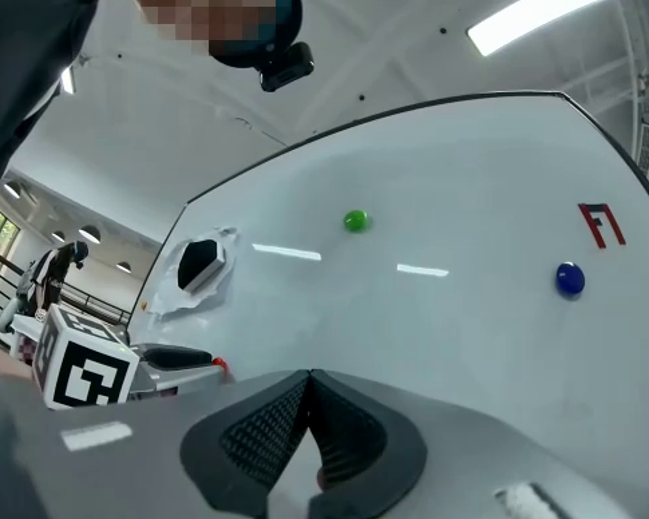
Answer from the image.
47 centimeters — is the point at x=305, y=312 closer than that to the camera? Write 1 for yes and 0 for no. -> 1
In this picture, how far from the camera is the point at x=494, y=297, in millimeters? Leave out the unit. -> 144
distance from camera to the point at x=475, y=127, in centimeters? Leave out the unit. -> 24.5
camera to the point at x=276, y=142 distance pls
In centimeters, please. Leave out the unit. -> 185.4
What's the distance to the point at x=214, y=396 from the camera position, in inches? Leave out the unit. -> 2.5
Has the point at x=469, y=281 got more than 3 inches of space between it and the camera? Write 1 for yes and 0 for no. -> 1
